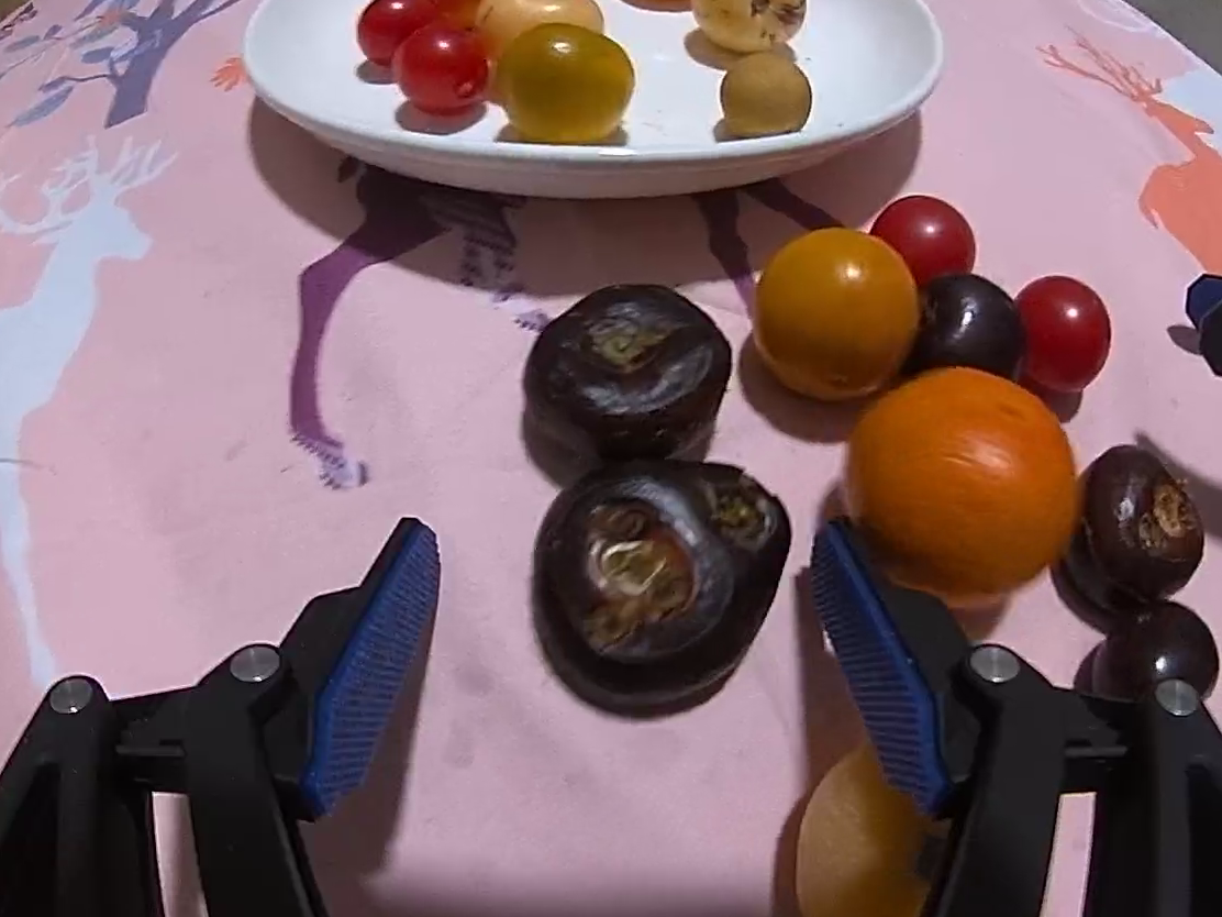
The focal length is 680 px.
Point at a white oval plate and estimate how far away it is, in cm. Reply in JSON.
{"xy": [863, 122], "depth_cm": 15.8}
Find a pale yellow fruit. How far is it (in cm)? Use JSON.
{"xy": [857, 859], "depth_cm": 7.7}
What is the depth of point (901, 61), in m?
0.207
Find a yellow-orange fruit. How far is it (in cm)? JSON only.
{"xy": [835, 311], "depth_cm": 12.9}
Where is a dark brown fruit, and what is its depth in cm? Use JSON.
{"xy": [659, 573], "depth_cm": 10.3}
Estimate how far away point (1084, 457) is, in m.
0.142
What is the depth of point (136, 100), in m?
0.233
